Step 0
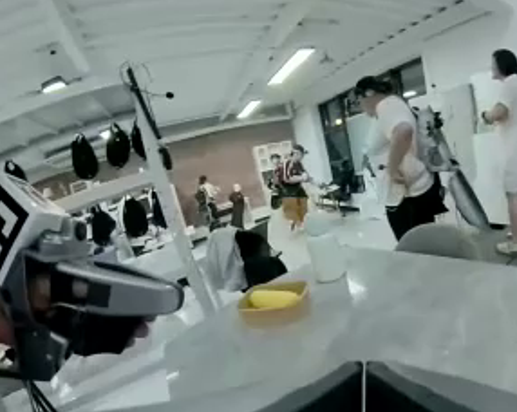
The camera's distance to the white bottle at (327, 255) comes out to 66.5cm.
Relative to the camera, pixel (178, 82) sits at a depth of 400.2cm.
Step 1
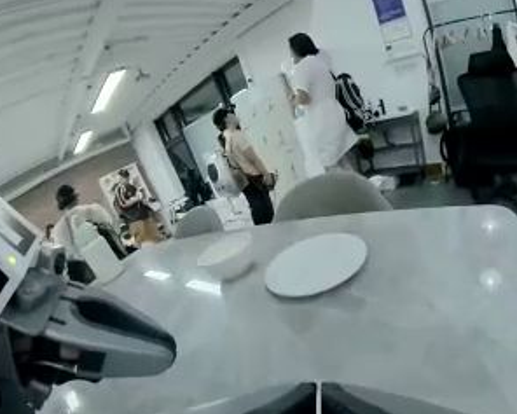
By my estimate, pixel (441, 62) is 217.7cm from the camera.
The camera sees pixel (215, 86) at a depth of 462.6cm.
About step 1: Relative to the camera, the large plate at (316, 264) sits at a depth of 37.7cm.
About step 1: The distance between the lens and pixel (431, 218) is 36.2cm.
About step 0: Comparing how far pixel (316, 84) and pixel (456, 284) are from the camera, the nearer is pixel (456, 284).
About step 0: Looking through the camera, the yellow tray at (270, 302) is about 61.9cm away.
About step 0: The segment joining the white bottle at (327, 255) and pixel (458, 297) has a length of 33.2cm.
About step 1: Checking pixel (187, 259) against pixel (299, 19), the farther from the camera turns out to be pixel (299, 19).
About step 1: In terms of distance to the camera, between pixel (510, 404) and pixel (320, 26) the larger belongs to pixel (320, 26).
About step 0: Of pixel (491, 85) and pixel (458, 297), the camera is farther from pixel (491, 85).
